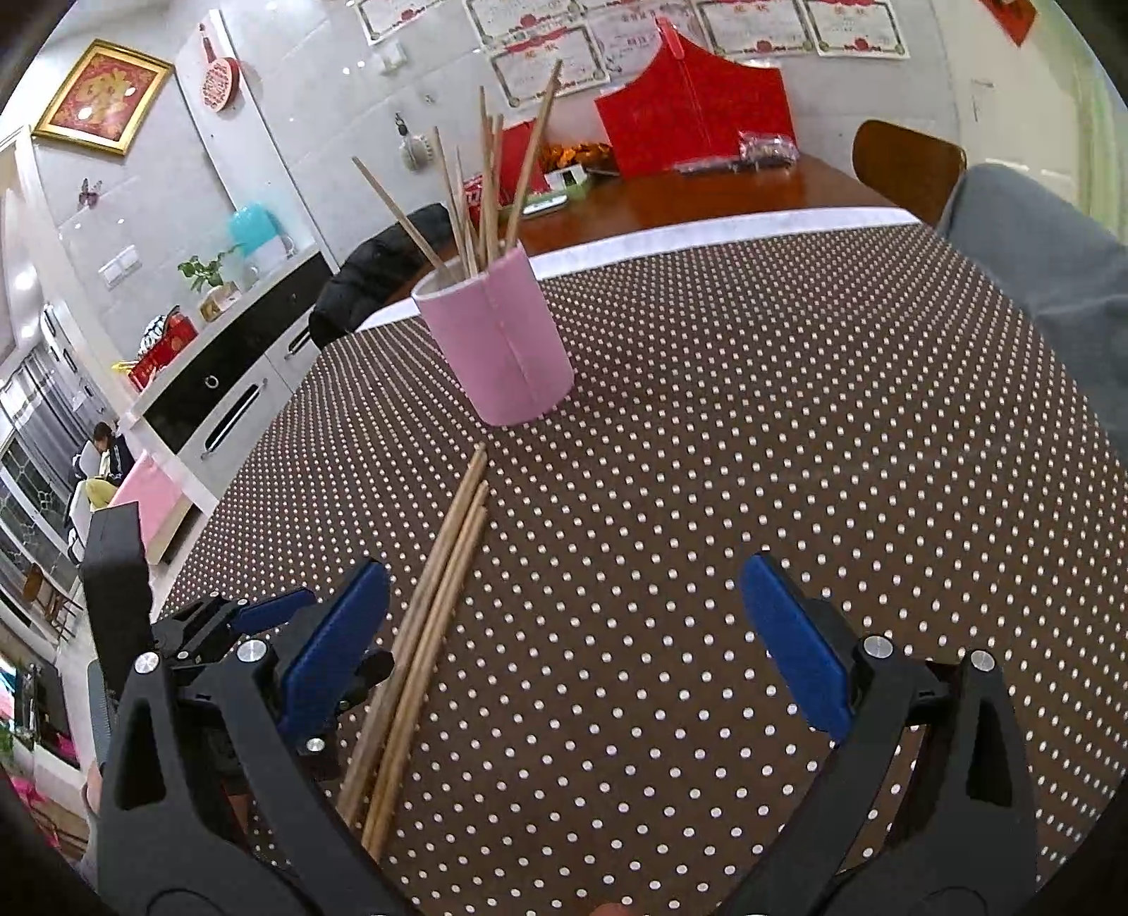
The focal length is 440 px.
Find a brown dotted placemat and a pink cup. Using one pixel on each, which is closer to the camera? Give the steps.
Brown dotted placemat: pixel (847, 405), depth ≈ 21.3 cm
Pink cup: pixel (491, 323), depth ≈ 25.4 cm
Compare the depths: 21.3 < 25.4
Closer to the camera: brown dotted placemat
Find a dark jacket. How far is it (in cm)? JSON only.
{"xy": [389, 258], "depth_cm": 82.2}
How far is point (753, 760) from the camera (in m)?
0.114
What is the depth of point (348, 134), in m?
0.987
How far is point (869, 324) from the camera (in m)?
0.251
